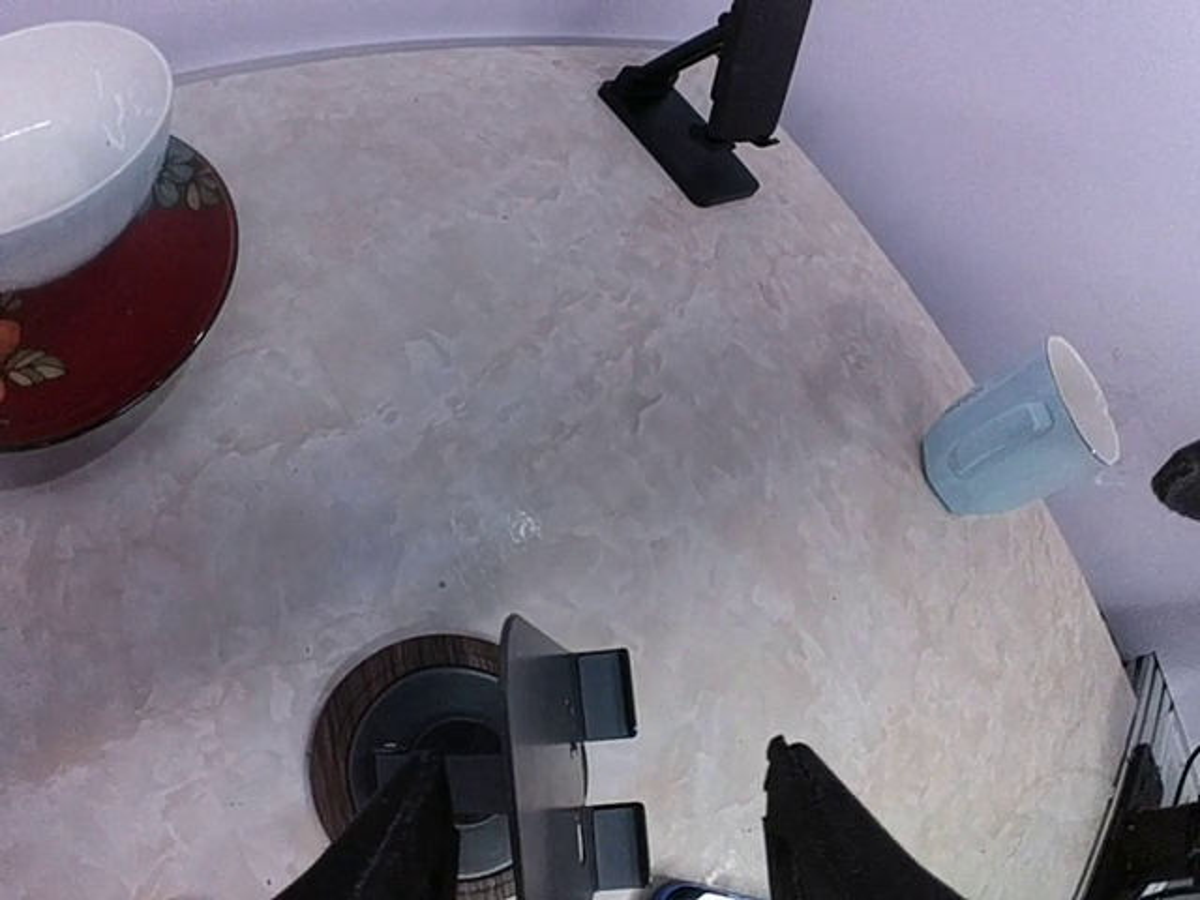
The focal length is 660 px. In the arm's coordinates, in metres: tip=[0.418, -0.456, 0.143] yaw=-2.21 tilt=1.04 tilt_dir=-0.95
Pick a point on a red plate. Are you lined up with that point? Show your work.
Red plate: at (94, 342)
Where the gripper would land if lowered straight down: (432, 778)
Gap right in the picture: about -0.146 m
Gap up in the picture: about 0.128 m
Picture right, in the arm's axes = (cos(yaw), sin(yaw)) = (cos(-2.21), sin(-2.21)) = (-0.597, -0.803)
Picture up, in the arm's axes = (-sin(yaw), cos(yaw)) = (0.803, -0.597)
Move = gap right * picture right + gap up * picture up = -0.146 * (-0.597, -0.803) + 0.128 * (0.803, -0.597) = (0.190, 0.041) m
New position = tip + move = (0.418, -0.456) + (0.190, 0.041) = (0.608, -0.415) m
Length of the move = sqrt(0.190^2 + 0.041^2) = 0.194 m
Lined up (within 0.02 m)? 0.194 >= 0.02, so no
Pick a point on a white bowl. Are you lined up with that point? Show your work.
White bowl: at (85, 94)
Where the gripper would land if lowered straight down: (432, 778)
Gap right in the picture: about -0.187 m
Gap up in the picture: about 0.210 m
Picture right, in the arm's axes = (cos(yaw), sin(yaw)) = (cos(-2.21), sin(-2.21)) = (-0.597, -0.803)
Picture up, in the arm's axes = (-sin(yaw), cos(yaw)) = (0.803, -0.597)
Move = gap right * picture right + gap up * picture up = -0.187 * (-0.597, -0.803) + 0.210 * (0.803, -0.597) = (0.280, 0.025) m
New position = tip + move = (0.418, -0.456) + (0.280, 0.025) = (0.698, -0.431) m
Length of the move = sqrt(0.280^2 + 0.025^2) = 0.281 m
Lined up (within 0.02 m)? 0.281 >= 0.02, so no
